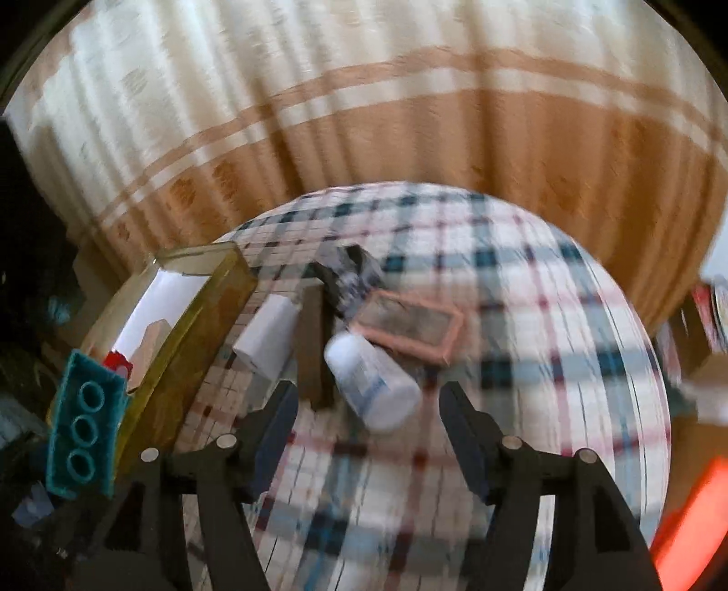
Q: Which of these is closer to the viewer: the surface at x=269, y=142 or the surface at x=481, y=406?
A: The surface at x=481, y=406
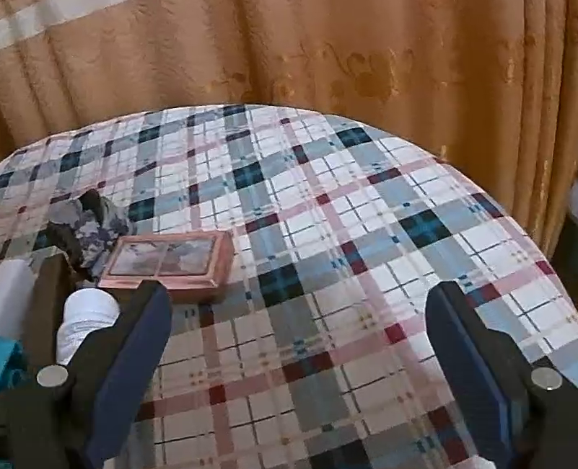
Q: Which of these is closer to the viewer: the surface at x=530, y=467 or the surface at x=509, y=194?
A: The surface at x=530, y=467
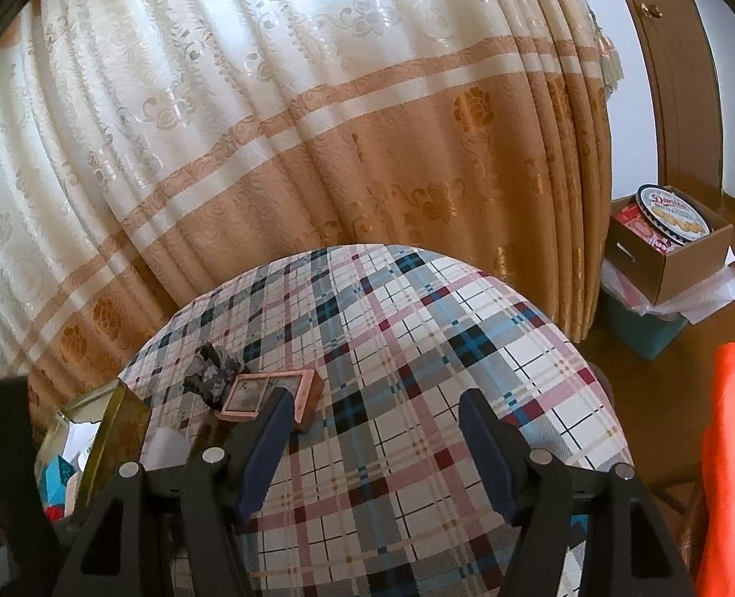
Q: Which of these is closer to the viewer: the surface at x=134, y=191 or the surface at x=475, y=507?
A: The surface at x=475, y=507
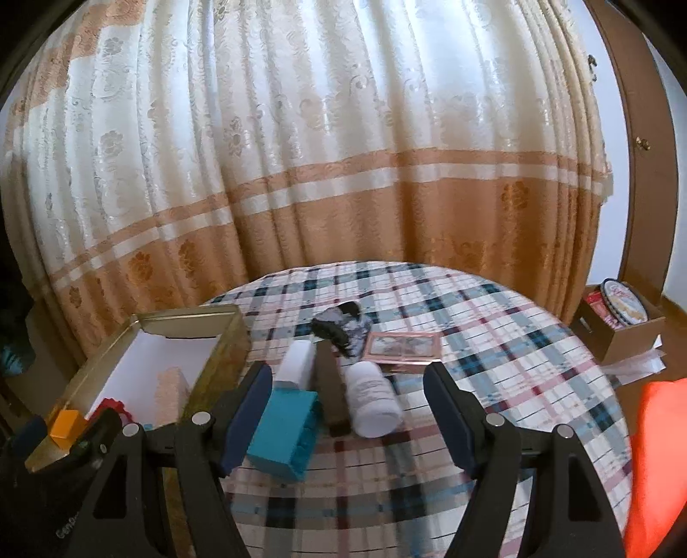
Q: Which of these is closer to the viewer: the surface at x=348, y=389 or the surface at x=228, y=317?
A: The surface at x=348, y=389
